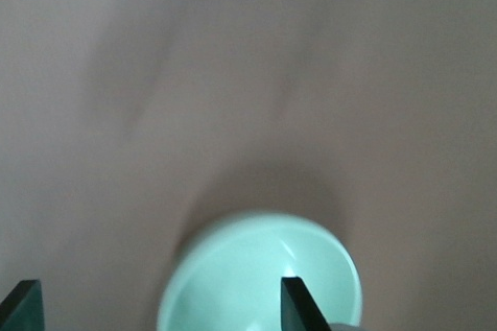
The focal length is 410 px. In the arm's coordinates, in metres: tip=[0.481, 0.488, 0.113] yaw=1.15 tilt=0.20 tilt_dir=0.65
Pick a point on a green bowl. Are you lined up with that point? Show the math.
Green bowl: at (219, 314)
Where the gripper would land: (142, 190)
Gap right in the picture ≈ 0.045 m
Gap up in the picture ≈ -0.082 m
Picture right, in the arm's axes = (cos(yaw), sin(yaw)) = (cos(1.15), sin(1.15)) = (0.408, 0.913)
Picture up, in the arm's axes = (-sin(yaw), cos(yaw)) = (-0.913, 0.408)
Move = gap right × picture right + gap up × picture up = 0.045 × (0.408, 0.913) + (-0.082) × (-0.913, 0.408) = (0.093, 0.008) m
Goal = tip + move = (0.481, 0.488) + (0.093, 0.008) = (0.574, 0.496) m
Length of the move = √(0.093² + 0.008²) = 0.093 m
Lined up (within 0.02 m)? 0.093 ≥ 0.02, so no
